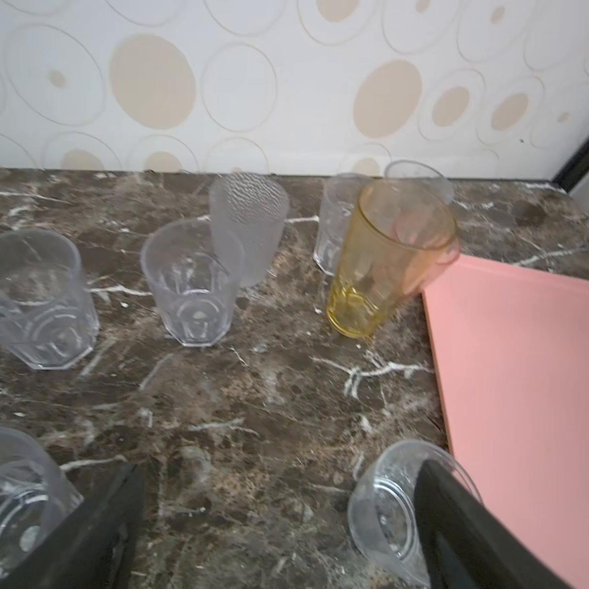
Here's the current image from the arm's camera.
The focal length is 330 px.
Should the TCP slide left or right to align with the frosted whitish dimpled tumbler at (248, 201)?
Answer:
Left
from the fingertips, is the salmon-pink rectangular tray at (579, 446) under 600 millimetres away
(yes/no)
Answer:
Yes
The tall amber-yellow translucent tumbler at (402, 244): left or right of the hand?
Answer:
Right
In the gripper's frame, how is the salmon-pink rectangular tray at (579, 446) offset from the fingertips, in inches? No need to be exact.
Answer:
Right: 12 inches / down: 7 inches / forward: 6 inches
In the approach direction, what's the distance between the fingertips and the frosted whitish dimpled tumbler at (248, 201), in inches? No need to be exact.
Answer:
11 inches
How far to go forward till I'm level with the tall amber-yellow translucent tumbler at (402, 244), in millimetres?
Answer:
169 millimetres
